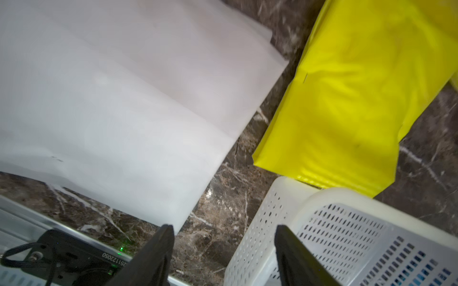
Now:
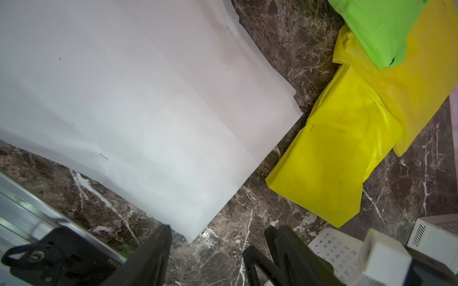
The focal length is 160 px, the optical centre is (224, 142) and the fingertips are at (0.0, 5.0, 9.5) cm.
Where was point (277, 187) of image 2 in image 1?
[266, 163]
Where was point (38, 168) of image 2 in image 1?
[12, 178]
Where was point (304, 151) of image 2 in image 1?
[296, 113]
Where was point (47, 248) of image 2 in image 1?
[42, 248]
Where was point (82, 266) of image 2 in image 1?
[80, 261]
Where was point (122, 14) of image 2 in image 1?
out of view
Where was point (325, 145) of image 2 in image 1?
[326, 99]
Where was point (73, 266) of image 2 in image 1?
[70, 262]
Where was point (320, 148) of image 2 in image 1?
[319, 104]
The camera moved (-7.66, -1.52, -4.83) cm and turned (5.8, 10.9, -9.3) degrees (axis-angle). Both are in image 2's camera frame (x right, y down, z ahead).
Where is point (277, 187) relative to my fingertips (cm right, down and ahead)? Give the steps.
In image 1: (266, 163)
Lens distortion: small
Corrected for the turn = (266, 163) rotated by (-5.8, -10.9, 9.3) degrees = (230, 183)
Shift in x = 230 - 277 = -47 px
Pixels from centre = 230 - 224 = 6 px
Depth = (focal length × move right - pixels from centre × move ahead) / shift = (160 × (-7.66) - 6 × (-4.83)) / (-47) = (-1225.6 - (-28.98)) / (-47) = -1196.62 / (-47) = 25.5 cm
Right of the camera ≈ 8.4 cm
Down from the camera ≈ 6.7 cm
Offset = (right, down, depth) - fingertips = (8.4, 6.7, 25.5) - (0.0, 5.0, 9.5) = (8.4, 1.7, 16.0) cm
Between the fingers? no
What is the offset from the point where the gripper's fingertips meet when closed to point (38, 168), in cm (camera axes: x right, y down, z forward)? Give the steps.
In image 1: (12, 178)
Lens distortion: small
Corrected for the turn = (12, 178) rotated by (-5.8, -10.9, 9.3) degrees = (-116, 160)
Shift in x = -116 - 38 = -154 px
Pixels from centre = -116 - 224 = -340 px
Depth = (focal length × move right - pixels from centre × move ahead) / shift = (160 × (-7.66) - (-340) × (-4.83)) / (-154) = (-1225.6 - 1642.2) / (-154) = -2867.8 / (-154) = 18.6 cm
Right of the camera ≈ -21.7 cm
Down from the camera ≈ 2.8 cm
Offset = (right, down, depth) - fingertips = (-21.7, 2.8, 18.6) - (0.0, 5.0, 9.5) = (-21.7, -2.2, 9.1) cm
Between the fingers? no
